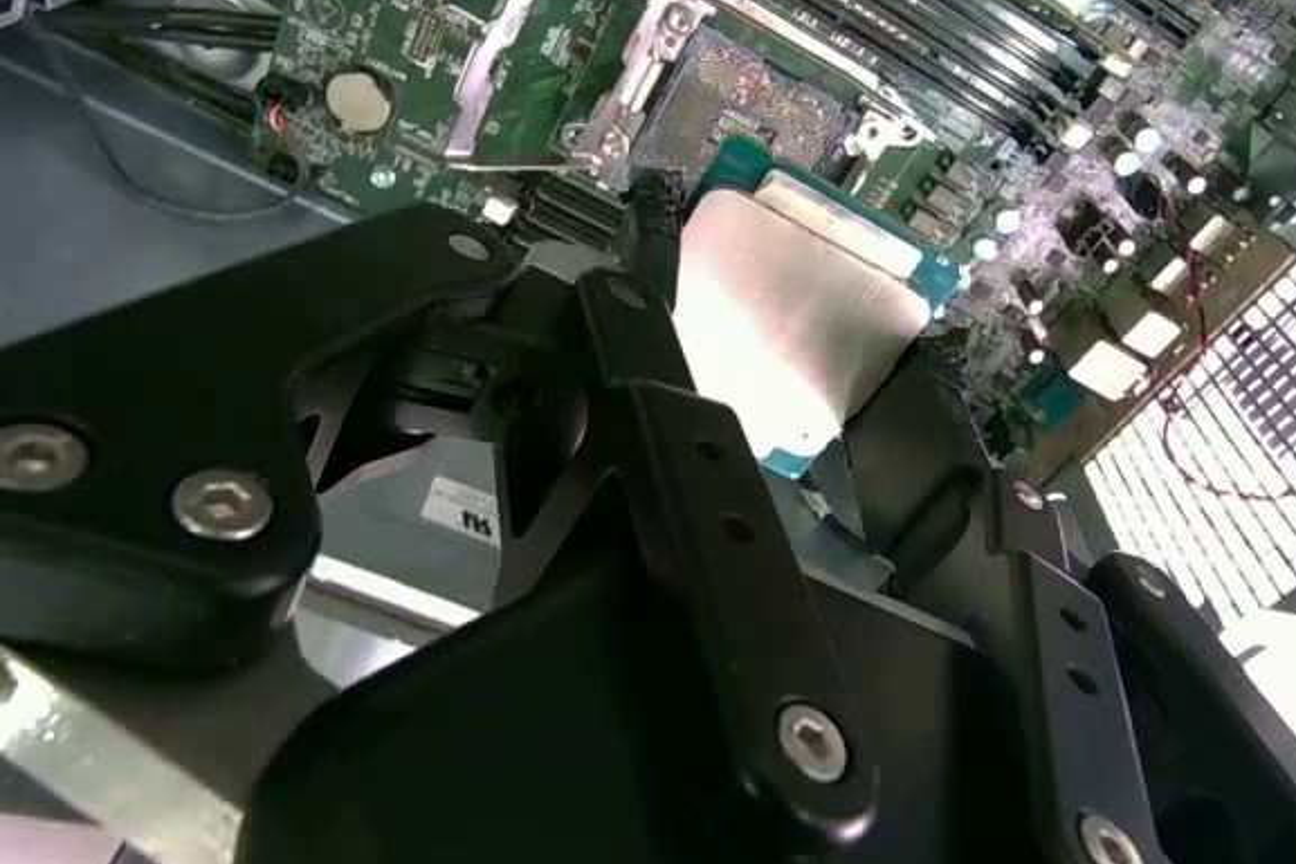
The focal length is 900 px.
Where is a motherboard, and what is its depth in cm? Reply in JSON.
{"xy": [1036, 43], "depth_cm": 27.0}
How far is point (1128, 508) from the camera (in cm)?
29.5
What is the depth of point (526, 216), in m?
0.306
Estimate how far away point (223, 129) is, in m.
0.307
